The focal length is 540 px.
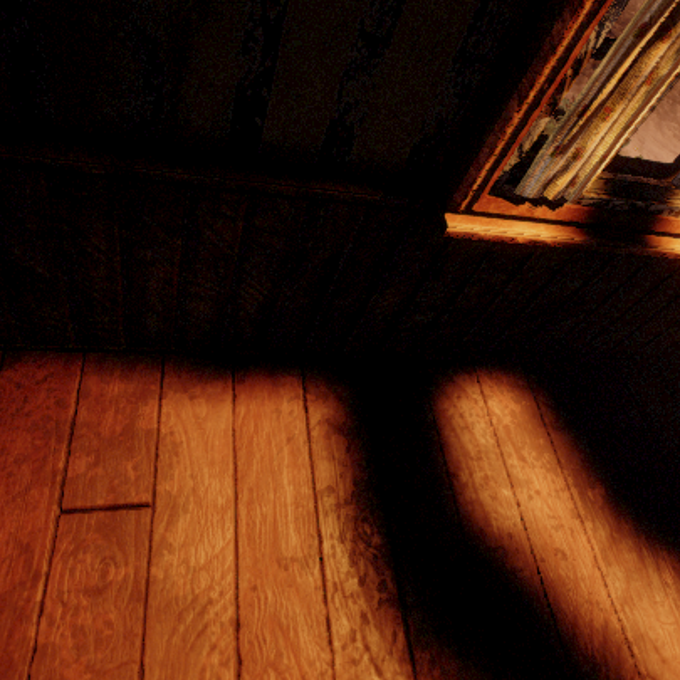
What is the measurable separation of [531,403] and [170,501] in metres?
1.43

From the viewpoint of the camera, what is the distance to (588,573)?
6.31 ft

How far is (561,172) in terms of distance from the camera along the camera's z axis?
1372 mm

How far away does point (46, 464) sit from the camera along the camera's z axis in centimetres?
162

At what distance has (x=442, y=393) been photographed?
7.03 ft

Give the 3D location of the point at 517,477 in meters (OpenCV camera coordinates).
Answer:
(0.65, 0.49, 2.04)

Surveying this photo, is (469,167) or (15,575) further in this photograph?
(15,575)

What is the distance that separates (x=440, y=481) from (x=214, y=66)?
1.51 m

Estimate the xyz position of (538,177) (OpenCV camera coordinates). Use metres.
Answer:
(0.52, -0.43, 1.36)

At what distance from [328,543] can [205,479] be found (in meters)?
0.43

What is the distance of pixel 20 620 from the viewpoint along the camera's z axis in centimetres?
143

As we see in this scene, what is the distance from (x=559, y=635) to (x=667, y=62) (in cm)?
166

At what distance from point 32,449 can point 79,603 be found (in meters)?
0.46

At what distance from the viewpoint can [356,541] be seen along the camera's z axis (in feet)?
5.78

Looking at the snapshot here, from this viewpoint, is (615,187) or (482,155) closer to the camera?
(482,155)

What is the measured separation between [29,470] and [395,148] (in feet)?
4.51

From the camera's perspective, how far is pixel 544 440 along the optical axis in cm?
216

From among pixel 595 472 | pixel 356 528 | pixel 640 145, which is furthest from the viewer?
pixel 640 145

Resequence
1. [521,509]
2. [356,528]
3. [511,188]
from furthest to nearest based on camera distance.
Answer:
[521,509], [356,528], [511,188]

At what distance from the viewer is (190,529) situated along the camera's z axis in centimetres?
164

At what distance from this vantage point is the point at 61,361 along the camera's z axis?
1.79 m

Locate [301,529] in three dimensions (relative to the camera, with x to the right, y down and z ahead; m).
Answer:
(-0.12, 0.57, 1.73)

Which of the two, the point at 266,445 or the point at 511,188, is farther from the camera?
the point at 266,445
